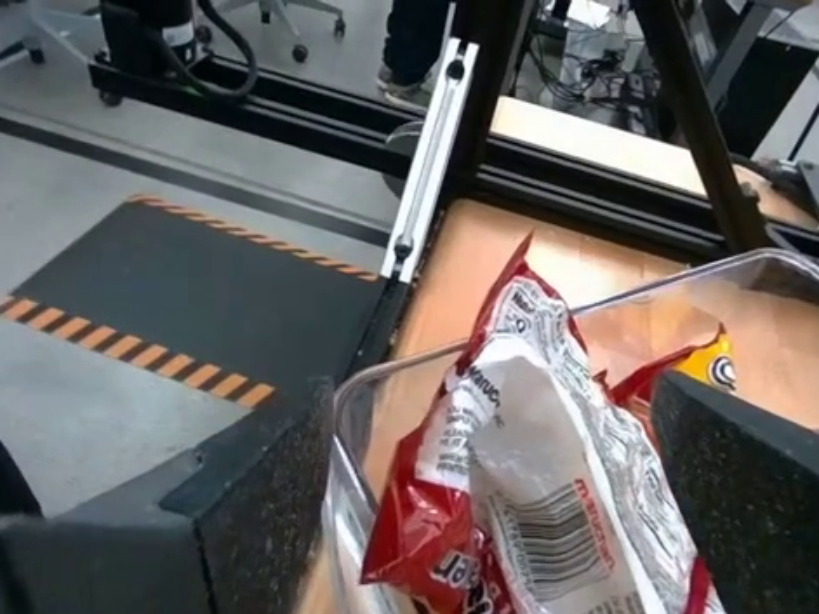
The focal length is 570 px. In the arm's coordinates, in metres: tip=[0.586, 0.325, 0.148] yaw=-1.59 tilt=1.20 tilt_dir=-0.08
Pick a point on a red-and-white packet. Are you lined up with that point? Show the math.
Red-and-white packet: pixel (517, 468)
Going straight down, the gripper lands at: (478, 451)
Gap right in the picture ~ 0.014 m
Gap up in the picture ~ 0.007 m, ignoring height (the point only appears below the landing spot because of the viewpoint)
Picture right, in the arm's axes = (cos(yaw), sin(yaw)) = (cos(-1.59), sin(-1.59)) = (-0.019, -1.000)
Picture up, in the arm's axes = (-sin(yaw), cos(yaw)) = (1.000, -0.019)
Move = gap right * picture right + gap up * picture up = 0.014 * (-0.019, -1.000) + 0.007 * (1.000, -0.019) = (0.007, -0.014) m
Goal = tip + move = (0.586, 0.325) + (0.007, -0.014) = (0.593, 0.311) m
Distance to move = sqrt(0.007**2 + (-0.014)**2) = 0.016 m
Lined up (within 0.02 m)? 0.016 < 0.02, so yes
